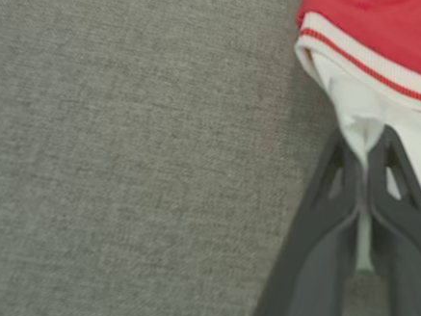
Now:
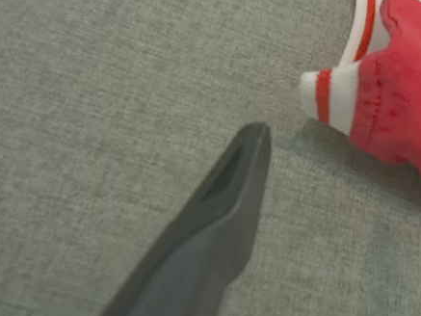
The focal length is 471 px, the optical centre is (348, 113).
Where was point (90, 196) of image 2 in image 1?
[102, 99]
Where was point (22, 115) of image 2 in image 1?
[42, 45]
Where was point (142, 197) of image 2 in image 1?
[145, 98]
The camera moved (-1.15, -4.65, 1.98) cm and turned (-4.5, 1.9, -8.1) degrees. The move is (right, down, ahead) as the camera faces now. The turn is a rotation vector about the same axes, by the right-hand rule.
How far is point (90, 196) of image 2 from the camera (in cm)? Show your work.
In image 1: (102, 99)
Lens distortion: small
With the camera's turn undone = (102, 99) rotated by (4.5, -1.9, 8.1) degrees = (87, 25)
Parallax in y = 25 − 196 = -171 px
Pixels from centre = 25 − 113 = -88 px
Depth = (focal length × move down − pixels from centre × move ahead) ÷ parallax = (471 × (-4.65) − (-88) × 1.98) ÷ (-171) = (-2190.15 − (-174.24)) ÷ (-171) = -2015.91 ÷ (-171) = 11.8 cm
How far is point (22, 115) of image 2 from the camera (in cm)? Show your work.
In image 1: (42, 45)
Lens distortion: too large to triangulate
Depth ≈ 11.9 cm
